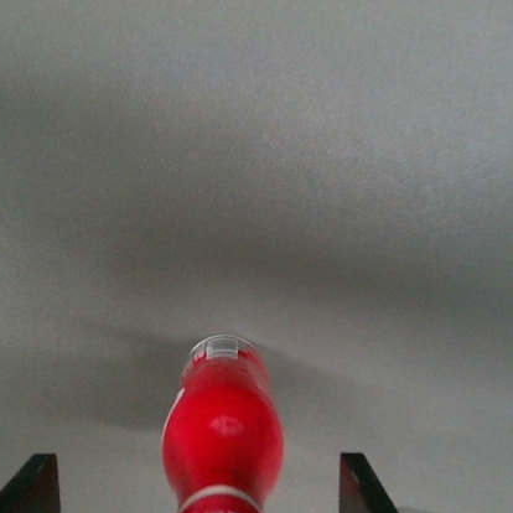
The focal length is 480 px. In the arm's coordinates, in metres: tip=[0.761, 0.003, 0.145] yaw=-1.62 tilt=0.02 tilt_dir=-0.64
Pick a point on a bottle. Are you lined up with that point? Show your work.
Bottle: pixel (222, 433)
Going straight down, the gripper lands at: (195, 449)
Error right in the picture ≈ 0.010 m
Error up in the picture ≈ 0.003 m
Picture right, in the arm's axes = (cos(yaw), sin(yaw)) = (cos(-1.62), sin(-1.62)) = (-0.049, -0.999)
Picture up, in the arm's axes = (-sin(yaw), cos(yaw)) = (0.999, -0.049)
Move = error right × picture right + error up × picture up = 0.010 × (-0.049, -0.999) + 0.003 × (0.999, -0.049) = (0.003, -0.010) m
Target = tip + move = (0.761, 0.003) + (0.003, -0.010) = (0.764, -0.007) m
Distance to move = √(0.003² + (-0.010)²) = 0.010 m
Lined up (within 0.02 m)? 0.010 < 0.02, so yes
